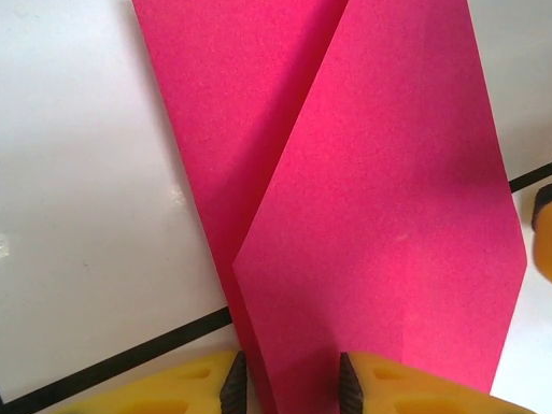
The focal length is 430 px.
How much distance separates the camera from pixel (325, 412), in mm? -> Roughly 98 millimetres
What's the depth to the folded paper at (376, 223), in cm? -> Roughly 10.4 centimetres
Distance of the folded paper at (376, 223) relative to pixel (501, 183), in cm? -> Roughly 4.9 centimetres
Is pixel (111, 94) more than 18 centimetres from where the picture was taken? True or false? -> False
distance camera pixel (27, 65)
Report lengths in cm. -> Roughly 7.9 centimetres
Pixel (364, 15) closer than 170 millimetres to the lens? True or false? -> True
